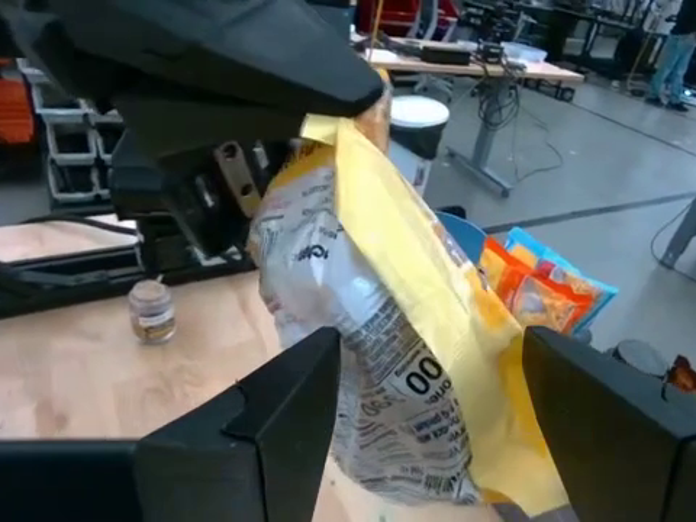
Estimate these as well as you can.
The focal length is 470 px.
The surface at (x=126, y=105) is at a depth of 13.8 centimetres.
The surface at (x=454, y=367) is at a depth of 9.7 centimetres.
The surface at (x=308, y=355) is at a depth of 8.7 centimetres.
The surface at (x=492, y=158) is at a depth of 359.1 centimetres.
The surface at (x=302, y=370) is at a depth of 8.0 centimetres.
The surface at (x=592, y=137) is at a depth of 439.0 centimetres.
